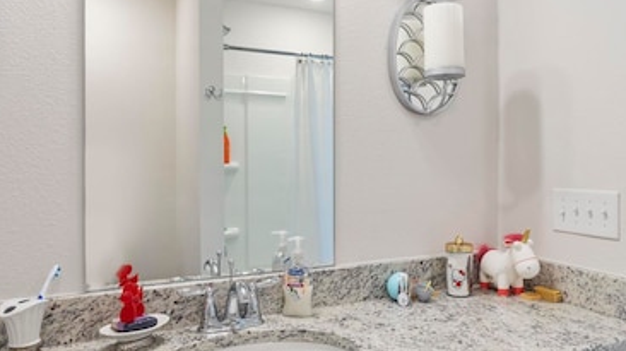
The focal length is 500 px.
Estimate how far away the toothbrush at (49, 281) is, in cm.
105.0
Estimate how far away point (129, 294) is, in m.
1.089
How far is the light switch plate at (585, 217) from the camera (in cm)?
135.4
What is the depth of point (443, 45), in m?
1.396
